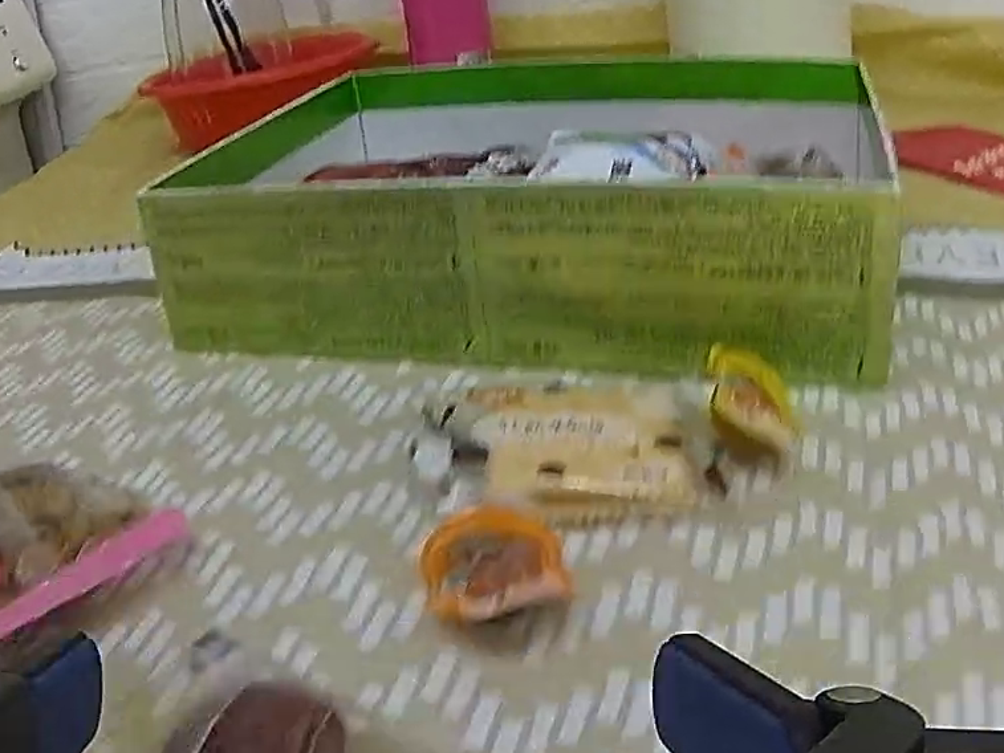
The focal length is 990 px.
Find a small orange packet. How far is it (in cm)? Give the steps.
Location: (491, 566)
Endpoints: (422, 581), (561, 543)
Size in pixels = √((561 − 422)² + (581 − 543)²) = 144 px
True size ≈ 3.6 cm
Distance from the camera = focal length × true size ÷ size in pixels = 990 × 3.6 ÷ 144 = 24.8 cm
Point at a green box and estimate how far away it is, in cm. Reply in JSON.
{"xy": [512, 280], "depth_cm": 33.0}
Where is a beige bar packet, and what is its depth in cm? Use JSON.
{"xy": [577, 442], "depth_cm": 27.9}
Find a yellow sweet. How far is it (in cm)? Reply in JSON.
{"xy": [750, 394], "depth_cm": 28.1}
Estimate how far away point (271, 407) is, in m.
0.35
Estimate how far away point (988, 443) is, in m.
0.26
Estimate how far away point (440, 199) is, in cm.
32.4
